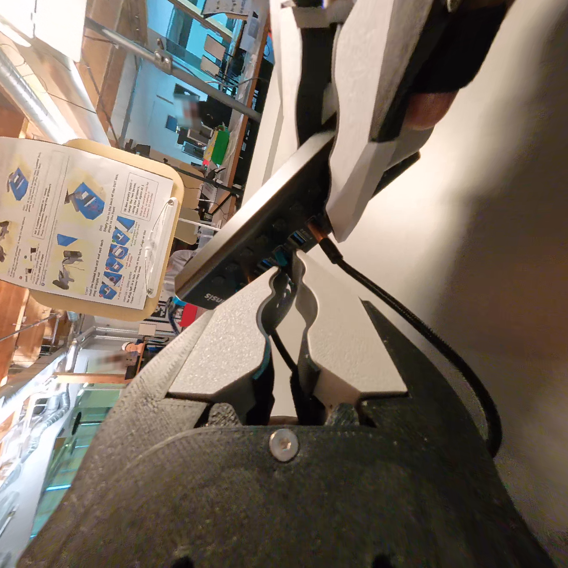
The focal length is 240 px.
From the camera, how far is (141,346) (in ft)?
15.10

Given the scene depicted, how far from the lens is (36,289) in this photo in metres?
0.47

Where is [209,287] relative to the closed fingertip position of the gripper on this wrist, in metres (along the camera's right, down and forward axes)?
(-0.049, 0.018, 0.005)

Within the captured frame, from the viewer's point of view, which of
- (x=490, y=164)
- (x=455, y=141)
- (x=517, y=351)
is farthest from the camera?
(x=455, y=141)

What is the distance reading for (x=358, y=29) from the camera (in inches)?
3.18

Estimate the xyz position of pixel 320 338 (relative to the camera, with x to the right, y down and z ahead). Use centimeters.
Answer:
(1.2, 1.9, 8.1)

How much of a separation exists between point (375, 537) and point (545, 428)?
0.344 ft

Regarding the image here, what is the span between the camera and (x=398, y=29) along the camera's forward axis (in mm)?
71

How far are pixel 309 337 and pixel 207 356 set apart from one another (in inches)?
1.33

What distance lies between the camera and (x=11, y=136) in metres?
3.12

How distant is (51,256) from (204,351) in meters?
0.58

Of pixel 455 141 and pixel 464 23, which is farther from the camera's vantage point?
pixel 455 141

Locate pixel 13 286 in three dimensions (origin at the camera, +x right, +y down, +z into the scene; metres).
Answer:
(-4.392, 0.041, 3.868)

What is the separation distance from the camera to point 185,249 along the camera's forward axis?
90.25 inches

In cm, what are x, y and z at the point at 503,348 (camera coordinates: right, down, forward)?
(10.1, 3.0, 11.0)

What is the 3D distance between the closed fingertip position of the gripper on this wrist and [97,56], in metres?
7.39

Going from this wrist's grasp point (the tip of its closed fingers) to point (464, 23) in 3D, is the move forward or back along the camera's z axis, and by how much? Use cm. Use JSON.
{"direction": "back", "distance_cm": 7.6}

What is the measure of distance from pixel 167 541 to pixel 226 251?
122 millimetres

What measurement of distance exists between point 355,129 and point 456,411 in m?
0.10

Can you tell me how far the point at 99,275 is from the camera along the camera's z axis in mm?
483

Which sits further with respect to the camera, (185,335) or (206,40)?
(206,40)

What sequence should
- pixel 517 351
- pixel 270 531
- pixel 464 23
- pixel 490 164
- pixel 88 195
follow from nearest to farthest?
1. pixel 270 531
2. pixel 464 23
3. pixel 517 351
4. pixel 490 164
5. pixel 88 195

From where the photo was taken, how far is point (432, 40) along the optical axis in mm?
70

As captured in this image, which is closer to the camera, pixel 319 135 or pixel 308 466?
pixel 308 466

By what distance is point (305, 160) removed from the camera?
122 mm

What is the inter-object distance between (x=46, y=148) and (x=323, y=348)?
674 mm

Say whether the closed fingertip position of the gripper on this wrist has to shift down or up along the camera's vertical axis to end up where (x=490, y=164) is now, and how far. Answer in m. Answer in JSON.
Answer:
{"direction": "up", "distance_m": 0.050}
